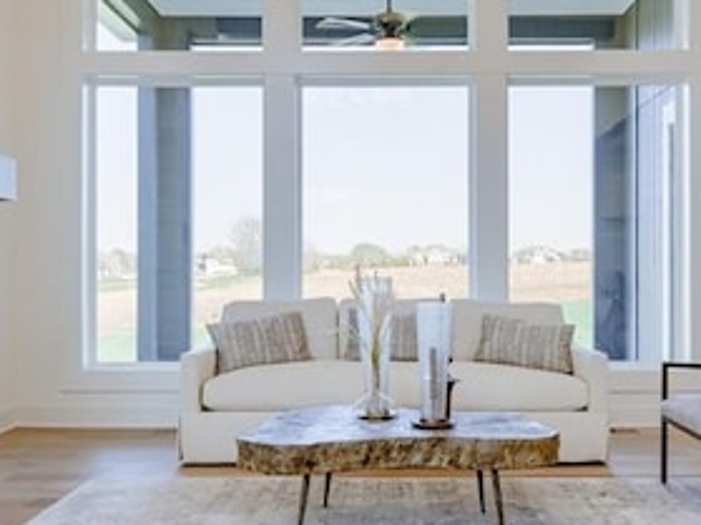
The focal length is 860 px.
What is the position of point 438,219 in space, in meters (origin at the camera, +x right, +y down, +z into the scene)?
(0.62, -0.29, 6.11)

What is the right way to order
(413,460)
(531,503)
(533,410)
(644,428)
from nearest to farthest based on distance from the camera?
1. (413,460)
2. (531,503)
3. (533,410)
4. (644,428)

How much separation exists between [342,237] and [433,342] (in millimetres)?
2730

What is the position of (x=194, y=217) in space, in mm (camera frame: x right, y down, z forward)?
(-1099, -311, 6107)

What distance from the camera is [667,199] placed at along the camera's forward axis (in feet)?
20.2

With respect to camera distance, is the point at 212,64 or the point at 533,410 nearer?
the point at 533,410

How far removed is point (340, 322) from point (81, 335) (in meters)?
1.98

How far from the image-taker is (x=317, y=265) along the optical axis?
607 cm

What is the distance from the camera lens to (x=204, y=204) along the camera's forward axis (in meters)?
6.10

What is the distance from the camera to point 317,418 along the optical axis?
11.8 ft

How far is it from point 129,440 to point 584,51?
402 cm

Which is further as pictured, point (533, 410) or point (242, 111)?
point (242, 111)

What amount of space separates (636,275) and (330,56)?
8.74 ft

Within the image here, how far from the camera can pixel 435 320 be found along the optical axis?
11.3ft

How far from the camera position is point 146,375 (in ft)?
19.4

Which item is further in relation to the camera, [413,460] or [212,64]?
[212,64]

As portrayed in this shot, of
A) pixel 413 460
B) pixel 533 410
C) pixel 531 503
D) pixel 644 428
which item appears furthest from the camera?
pixel 644 428

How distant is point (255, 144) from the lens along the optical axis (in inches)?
240

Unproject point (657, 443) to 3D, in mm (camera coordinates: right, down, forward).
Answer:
(1855, 1099, 5125)

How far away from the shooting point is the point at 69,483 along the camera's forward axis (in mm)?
4162

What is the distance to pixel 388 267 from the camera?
6083mm

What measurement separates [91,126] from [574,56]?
3386 mm

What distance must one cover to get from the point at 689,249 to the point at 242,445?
13.2 feet
